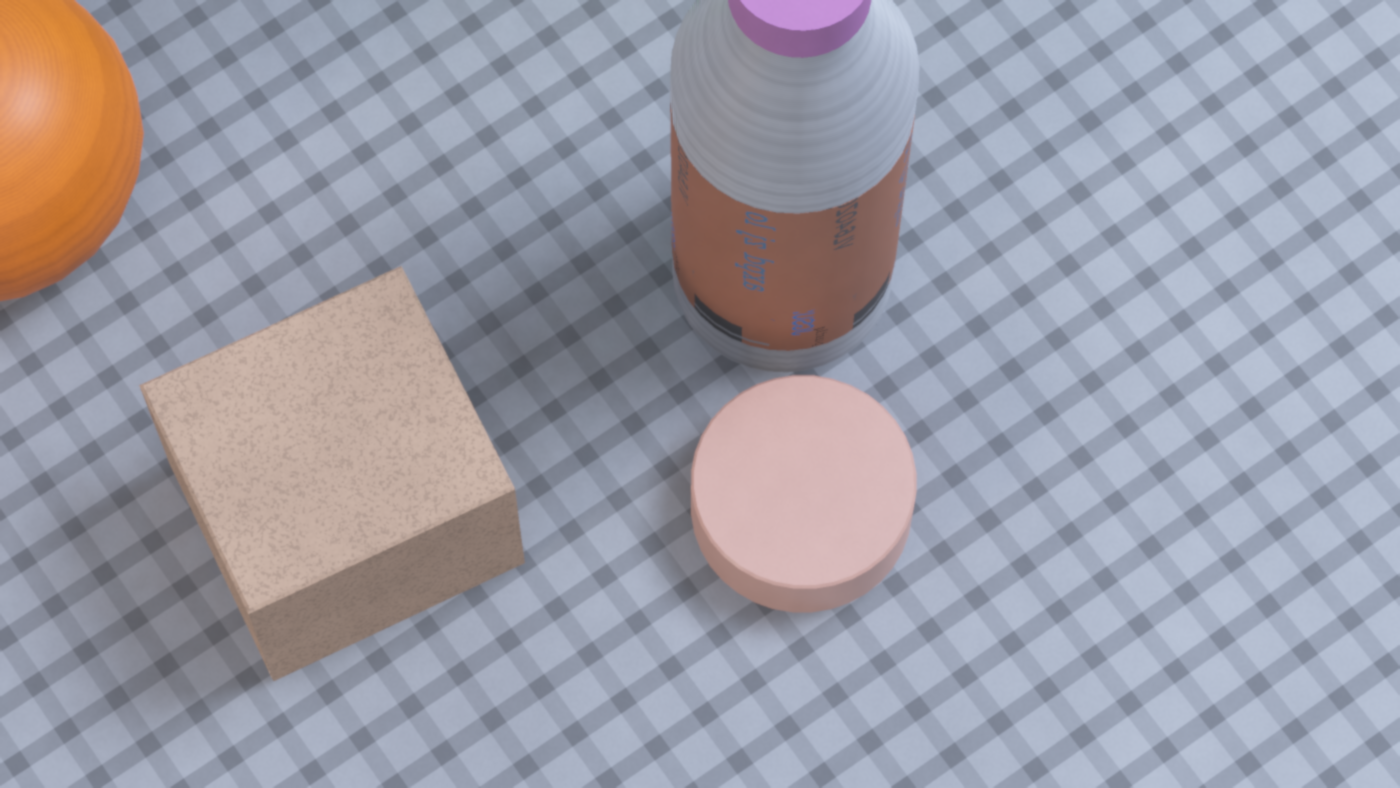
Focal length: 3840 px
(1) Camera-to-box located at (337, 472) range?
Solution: ~85.8 centimetres
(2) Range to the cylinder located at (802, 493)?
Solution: ~89.5 centimetres
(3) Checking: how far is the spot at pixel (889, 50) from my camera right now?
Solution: ~81.1 centimetres
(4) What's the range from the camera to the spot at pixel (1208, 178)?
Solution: ~94.5 centimetres
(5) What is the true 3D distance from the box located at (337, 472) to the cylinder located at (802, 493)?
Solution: ~11.1 centimetres
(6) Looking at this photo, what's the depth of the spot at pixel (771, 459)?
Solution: ~89.8 centimetres
